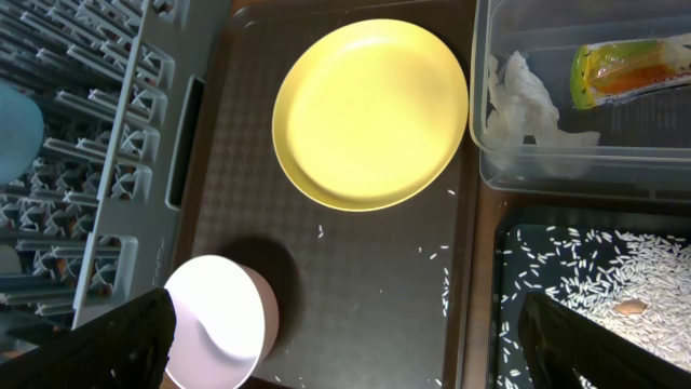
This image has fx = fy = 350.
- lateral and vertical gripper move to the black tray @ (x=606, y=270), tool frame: 19.1 centimetres right; 8.5 centimetres down
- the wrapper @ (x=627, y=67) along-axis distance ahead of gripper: 19.8 centimetres
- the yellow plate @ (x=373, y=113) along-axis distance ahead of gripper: 26.6 centimetres
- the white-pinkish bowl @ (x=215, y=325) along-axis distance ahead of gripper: 19.2 centimetres
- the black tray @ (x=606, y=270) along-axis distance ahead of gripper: 13.6 centimetres
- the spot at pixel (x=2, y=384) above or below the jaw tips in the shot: Below
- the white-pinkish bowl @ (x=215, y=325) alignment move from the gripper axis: 13.0 centimetres left; 19.7 centimetres down
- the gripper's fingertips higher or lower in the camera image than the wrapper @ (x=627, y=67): Lower
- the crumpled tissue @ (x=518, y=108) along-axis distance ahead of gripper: 20.6 centimetres
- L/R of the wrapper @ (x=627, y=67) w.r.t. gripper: Right
